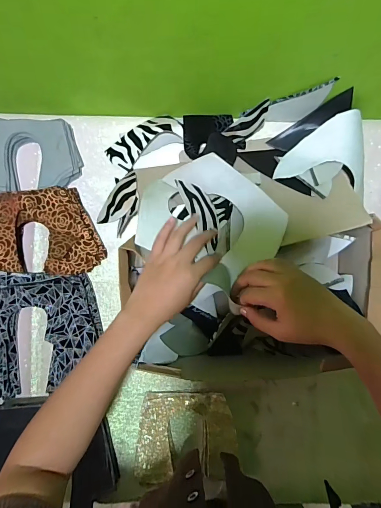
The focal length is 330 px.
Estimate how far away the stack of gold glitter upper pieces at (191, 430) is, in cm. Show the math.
Endpoints: (136, 445), (238, 445)
Physical size ≈ 15.6 cm
Size in the image = 238 - 136 = 102 px
Depth = focal length · physical size / size in the image = 330 · 15.6 / 102 = 50.5 cm
